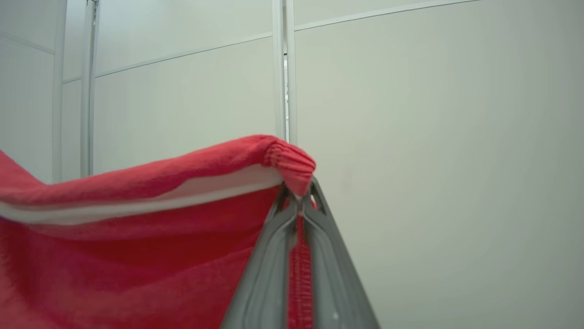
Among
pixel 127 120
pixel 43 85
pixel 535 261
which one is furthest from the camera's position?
pixel 127 120

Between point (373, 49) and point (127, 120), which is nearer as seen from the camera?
point (373, 49)

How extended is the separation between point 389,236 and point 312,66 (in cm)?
59.9

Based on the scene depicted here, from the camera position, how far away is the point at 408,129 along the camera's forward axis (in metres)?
0.690

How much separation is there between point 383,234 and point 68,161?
4.778ft

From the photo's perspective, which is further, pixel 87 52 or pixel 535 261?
pixel 87 52

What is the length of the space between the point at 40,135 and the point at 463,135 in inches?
56.88

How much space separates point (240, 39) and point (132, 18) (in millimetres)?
567

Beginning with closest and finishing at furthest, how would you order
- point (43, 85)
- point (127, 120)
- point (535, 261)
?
1. point (535, 261)
2. point (43, 85)
3. point (127, 120)

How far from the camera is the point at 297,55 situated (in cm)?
76.8

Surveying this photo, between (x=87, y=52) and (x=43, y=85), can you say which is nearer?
(x=43, y=85)

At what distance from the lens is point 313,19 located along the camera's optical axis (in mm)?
740

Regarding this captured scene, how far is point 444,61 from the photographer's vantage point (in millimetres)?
650

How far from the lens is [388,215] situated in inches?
27.42

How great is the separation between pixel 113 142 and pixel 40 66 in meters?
0.369

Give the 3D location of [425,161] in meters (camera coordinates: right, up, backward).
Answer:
(0.408, 0.003, -0.675)

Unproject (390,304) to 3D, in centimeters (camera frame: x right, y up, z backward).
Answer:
(30.9, -43.7, -68.1)

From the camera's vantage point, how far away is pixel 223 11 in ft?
2.686

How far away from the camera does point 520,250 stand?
0.591 metres

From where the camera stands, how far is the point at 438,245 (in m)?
0.653

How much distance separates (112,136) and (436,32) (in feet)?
4.328

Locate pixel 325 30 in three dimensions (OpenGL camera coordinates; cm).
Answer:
(11.5, 44.0, -74.2)
